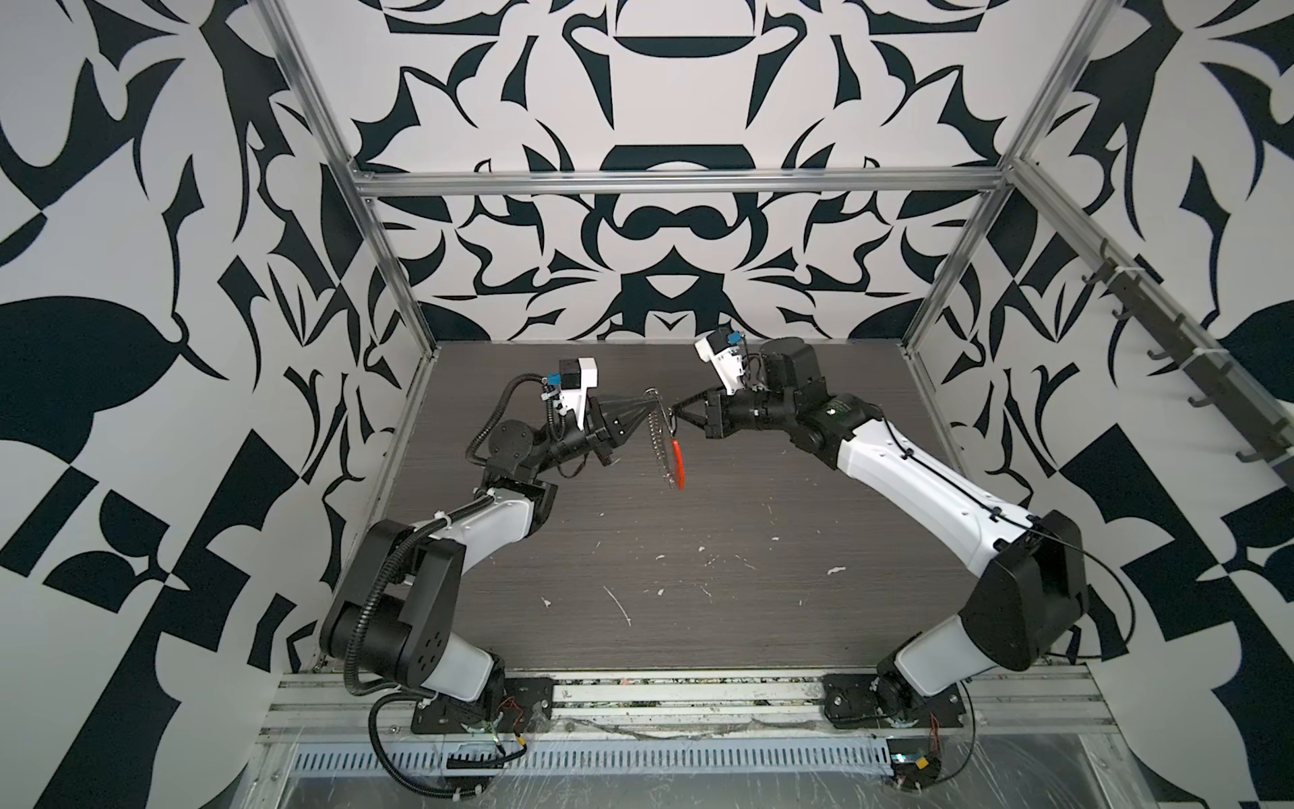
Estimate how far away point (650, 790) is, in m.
0.690
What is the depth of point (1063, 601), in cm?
46.5
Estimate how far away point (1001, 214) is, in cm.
99.5
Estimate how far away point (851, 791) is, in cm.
69.1
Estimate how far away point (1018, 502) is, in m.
0.932
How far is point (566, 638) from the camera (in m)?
0.824
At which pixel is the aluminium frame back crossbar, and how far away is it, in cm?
(984, 183), 96.5 cm
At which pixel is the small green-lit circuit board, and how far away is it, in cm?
(915, 766), 71.4 cm
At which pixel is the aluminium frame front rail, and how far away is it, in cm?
(617, 707), 76.4 cm
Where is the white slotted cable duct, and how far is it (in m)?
(752, 760), 0.714 m
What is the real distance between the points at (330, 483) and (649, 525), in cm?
58.1
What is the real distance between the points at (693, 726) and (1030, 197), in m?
1.015
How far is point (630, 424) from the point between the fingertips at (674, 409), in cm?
9.2
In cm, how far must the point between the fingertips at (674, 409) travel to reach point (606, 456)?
14.6
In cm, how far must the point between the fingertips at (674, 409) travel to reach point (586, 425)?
16.1
